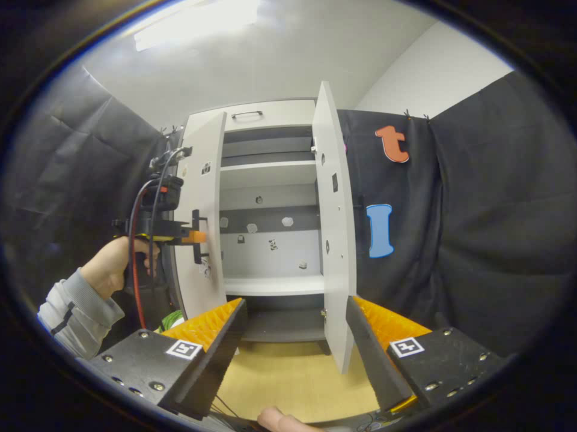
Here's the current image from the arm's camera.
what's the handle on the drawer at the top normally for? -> pulling the drawer open
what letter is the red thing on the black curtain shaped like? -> a lowercase t
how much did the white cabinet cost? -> can't tell from the photo
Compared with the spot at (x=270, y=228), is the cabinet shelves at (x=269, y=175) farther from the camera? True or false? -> false
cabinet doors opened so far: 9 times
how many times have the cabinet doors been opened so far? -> the cabinet doors have been opened 9 times so far.
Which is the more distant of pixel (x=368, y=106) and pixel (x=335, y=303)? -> pixel (x=368, y=106)
